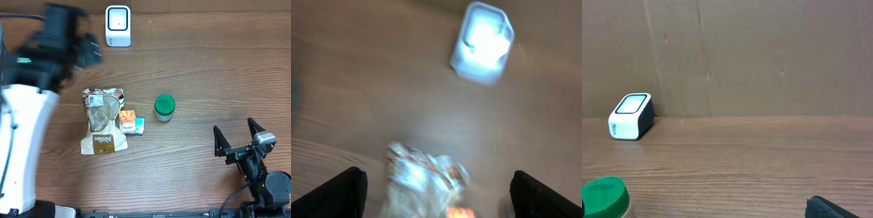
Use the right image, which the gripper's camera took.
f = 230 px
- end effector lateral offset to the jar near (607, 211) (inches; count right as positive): -4.1
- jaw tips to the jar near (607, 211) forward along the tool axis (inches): 4.6
